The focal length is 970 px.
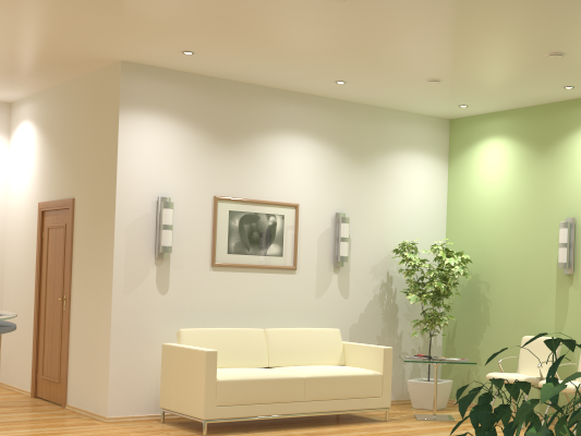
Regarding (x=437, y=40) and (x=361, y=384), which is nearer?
(x=437, y=40)

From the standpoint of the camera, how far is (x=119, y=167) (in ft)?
30.1

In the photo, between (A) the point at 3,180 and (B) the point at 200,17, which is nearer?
(B) the point at 200,17

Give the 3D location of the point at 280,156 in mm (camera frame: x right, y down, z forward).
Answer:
(-95, -635, 10136)

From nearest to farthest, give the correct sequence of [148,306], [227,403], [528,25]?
[528,25], [227,403], [148,306]

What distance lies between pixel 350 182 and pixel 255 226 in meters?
1.30

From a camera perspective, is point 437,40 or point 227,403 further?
point 227,403

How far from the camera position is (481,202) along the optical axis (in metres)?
10.9

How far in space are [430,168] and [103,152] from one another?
12.6ft

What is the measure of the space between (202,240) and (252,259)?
0.60 meters

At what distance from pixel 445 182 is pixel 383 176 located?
93cm

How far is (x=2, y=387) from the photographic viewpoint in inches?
455

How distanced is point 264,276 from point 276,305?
34 centimetres

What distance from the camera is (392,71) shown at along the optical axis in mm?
9043

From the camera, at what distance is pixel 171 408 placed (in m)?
8.89

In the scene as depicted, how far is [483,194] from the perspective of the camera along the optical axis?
1086 centimetres

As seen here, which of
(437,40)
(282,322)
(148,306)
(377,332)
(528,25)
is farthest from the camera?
(377,332)

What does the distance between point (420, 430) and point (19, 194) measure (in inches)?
216

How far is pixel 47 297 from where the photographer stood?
10.6 metres

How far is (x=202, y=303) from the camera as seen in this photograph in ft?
31.5

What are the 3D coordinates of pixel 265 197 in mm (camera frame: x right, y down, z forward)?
(-251, -203, 10018)

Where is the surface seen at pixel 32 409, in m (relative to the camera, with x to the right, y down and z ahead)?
(-2.55, 1.91, 9.80)

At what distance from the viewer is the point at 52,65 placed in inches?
380
